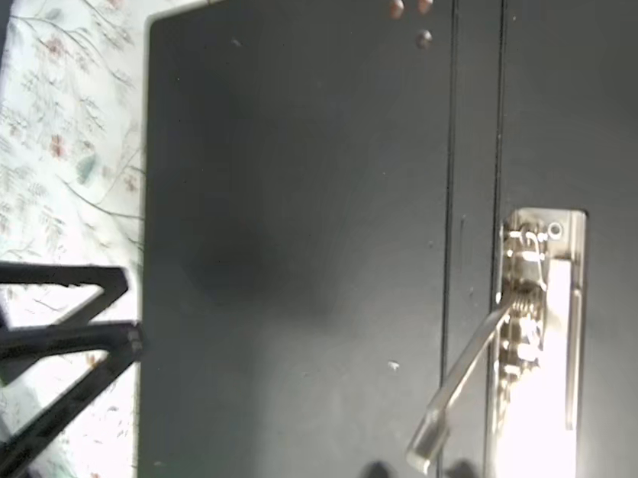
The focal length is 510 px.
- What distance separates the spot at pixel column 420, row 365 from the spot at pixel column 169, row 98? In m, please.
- 0.224 metres
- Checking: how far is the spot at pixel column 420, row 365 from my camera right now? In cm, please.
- 21.9 centimetres
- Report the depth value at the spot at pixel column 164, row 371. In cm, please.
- 35.5 centimetres
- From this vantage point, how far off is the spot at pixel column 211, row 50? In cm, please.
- 30.9 centimetres
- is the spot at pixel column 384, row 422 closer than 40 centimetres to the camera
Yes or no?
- yes
